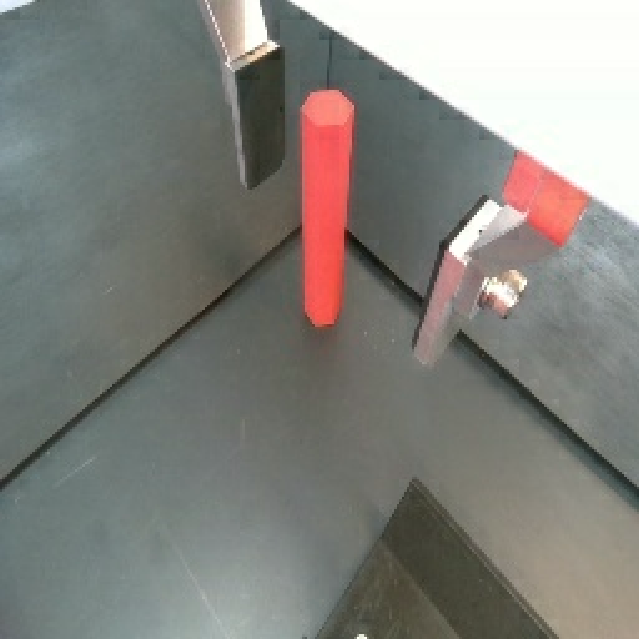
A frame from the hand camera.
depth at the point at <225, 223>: 0.36 m
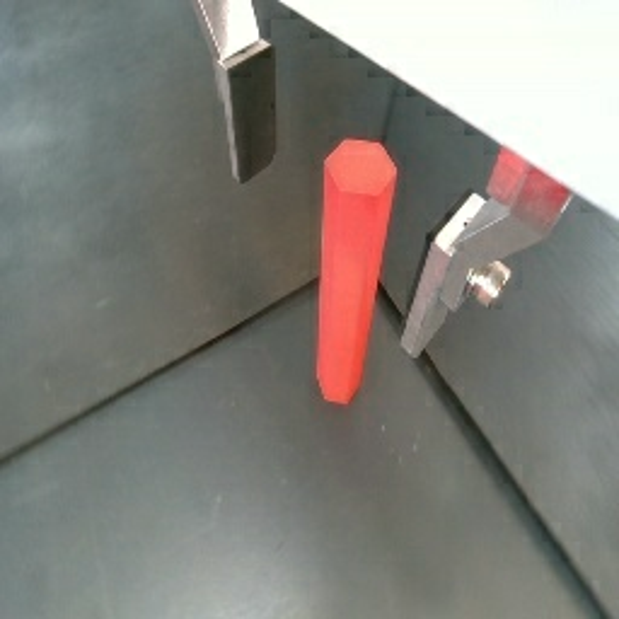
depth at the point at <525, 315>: 0.25 m
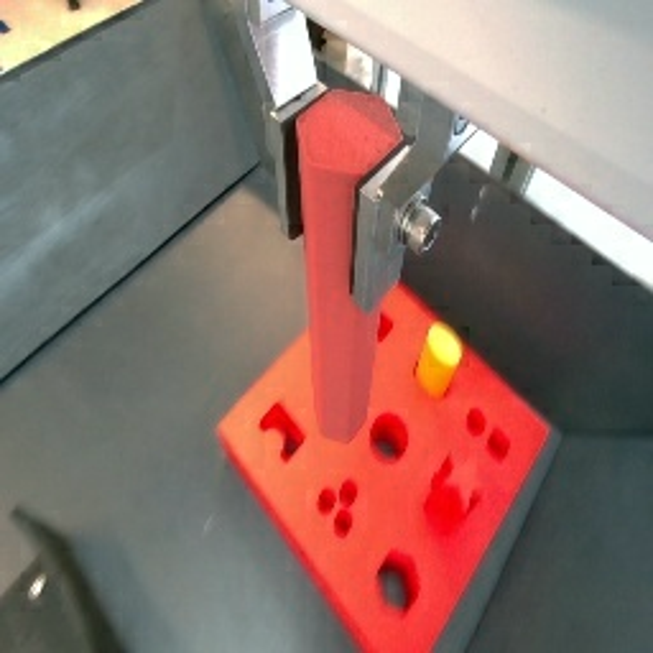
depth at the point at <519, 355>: 0.43 m
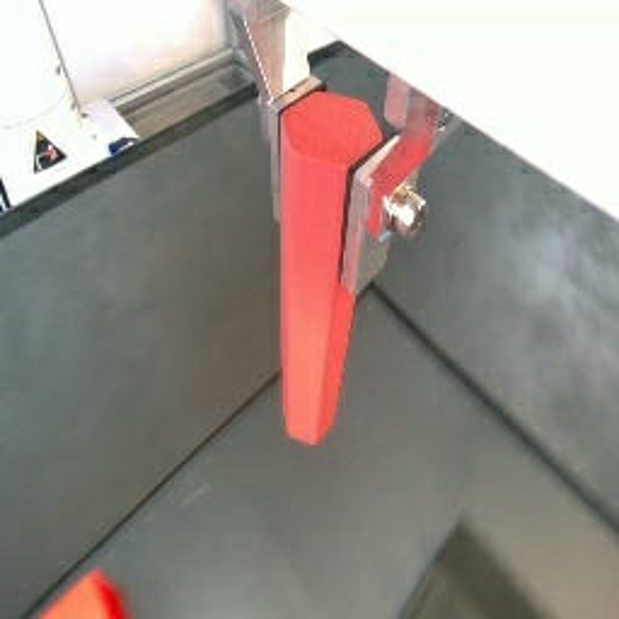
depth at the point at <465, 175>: 0.43 m
